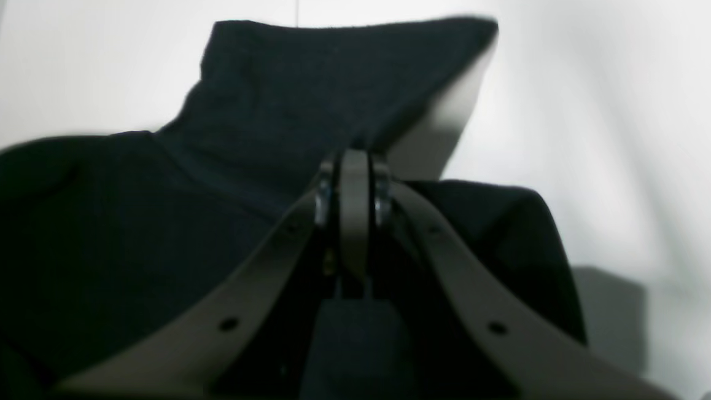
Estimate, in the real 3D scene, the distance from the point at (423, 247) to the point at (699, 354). 11.7 cm
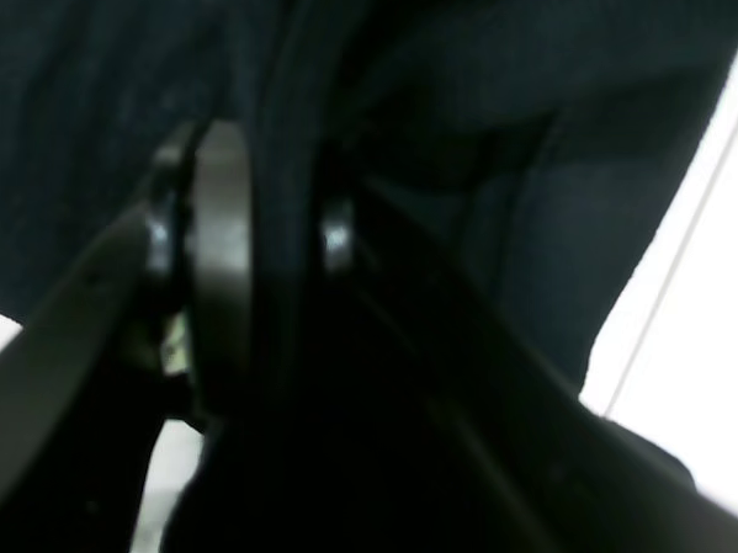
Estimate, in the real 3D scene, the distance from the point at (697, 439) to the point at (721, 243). 5.9 cm
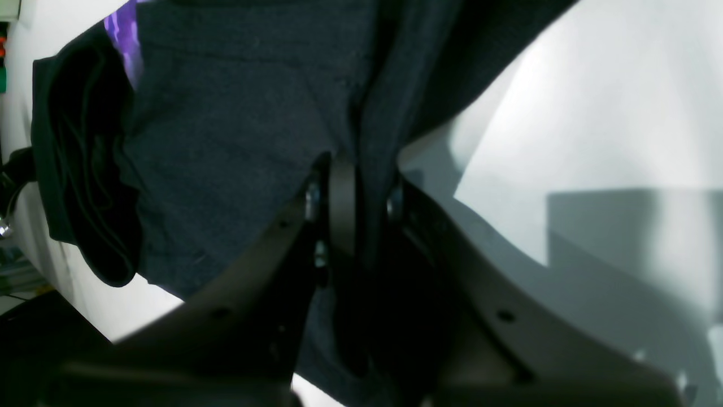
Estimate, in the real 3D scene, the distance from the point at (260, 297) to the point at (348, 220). 3.8 cm
